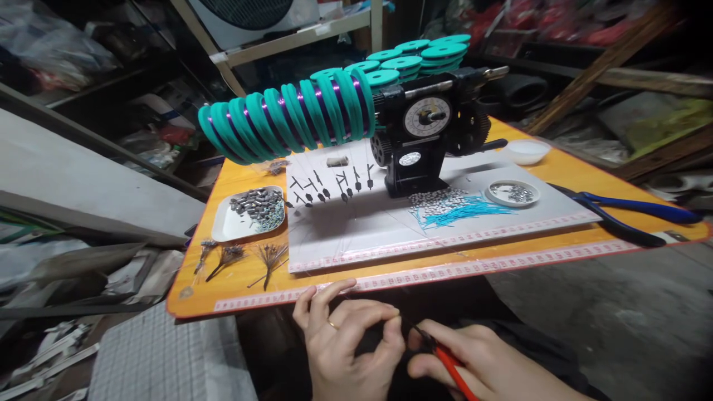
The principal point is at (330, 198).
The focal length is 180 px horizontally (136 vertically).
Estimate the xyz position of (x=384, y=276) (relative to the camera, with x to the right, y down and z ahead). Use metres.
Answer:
(0.068, 0.130, 0.224)

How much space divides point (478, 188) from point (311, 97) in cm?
28.1

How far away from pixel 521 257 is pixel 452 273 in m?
0.083

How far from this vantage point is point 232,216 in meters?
0.352

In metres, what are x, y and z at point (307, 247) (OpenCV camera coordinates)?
(-0.033, 0.093, 0.255)

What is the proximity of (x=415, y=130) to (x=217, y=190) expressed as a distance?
0.436 metres

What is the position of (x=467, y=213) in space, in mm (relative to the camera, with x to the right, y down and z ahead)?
(185, 26, 241)

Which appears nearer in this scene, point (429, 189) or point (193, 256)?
point (429, 189)

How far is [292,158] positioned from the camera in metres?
0.421

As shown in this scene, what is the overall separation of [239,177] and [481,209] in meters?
0.482

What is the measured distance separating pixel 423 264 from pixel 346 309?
4.74 inches

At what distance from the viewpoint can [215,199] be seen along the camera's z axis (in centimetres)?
40.3

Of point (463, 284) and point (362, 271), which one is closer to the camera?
point (362, 271)

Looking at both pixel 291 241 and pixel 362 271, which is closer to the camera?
pixel 362 271

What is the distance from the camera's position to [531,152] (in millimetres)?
292

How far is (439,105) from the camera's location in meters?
0.181

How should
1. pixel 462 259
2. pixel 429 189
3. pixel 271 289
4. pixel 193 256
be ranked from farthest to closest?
pixel 193 256, pixel 429 189, pixel 271 289, pixel 462 259

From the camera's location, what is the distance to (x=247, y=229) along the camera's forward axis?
321mm

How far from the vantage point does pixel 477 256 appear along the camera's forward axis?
0.718 feet

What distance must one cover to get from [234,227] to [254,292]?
0.152 metres

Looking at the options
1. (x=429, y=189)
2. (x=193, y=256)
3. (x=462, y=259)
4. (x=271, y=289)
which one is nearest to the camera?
(x=462, y=259)

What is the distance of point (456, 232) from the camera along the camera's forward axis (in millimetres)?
228

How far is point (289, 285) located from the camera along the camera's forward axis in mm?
240
